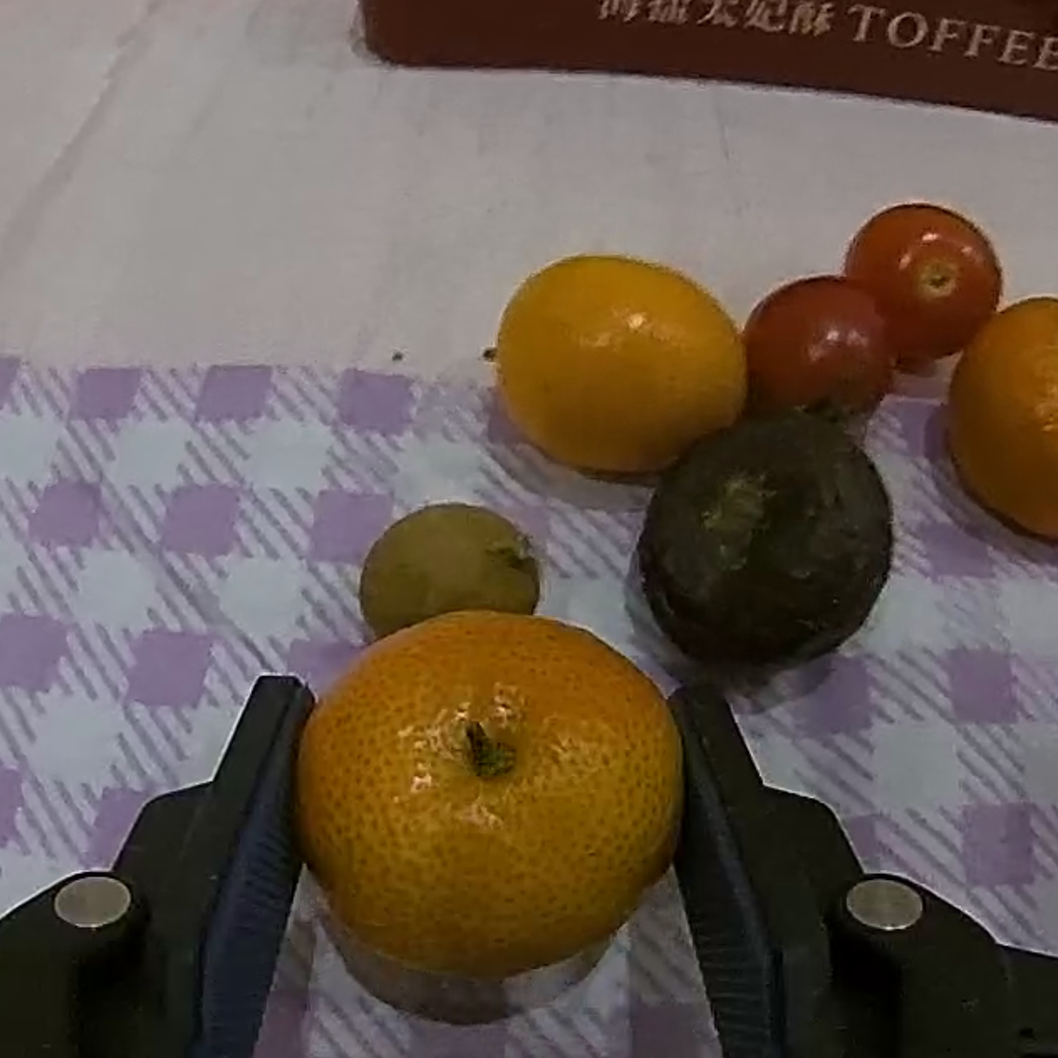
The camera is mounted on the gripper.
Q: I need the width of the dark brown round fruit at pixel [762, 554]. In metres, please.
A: ~0.036 metres
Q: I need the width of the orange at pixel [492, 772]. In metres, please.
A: ~0.038 metres
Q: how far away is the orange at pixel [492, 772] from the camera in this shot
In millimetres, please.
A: ~91 millimetres
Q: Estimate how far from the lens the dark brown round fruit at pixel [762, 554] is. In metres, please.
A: ~0.136 metres
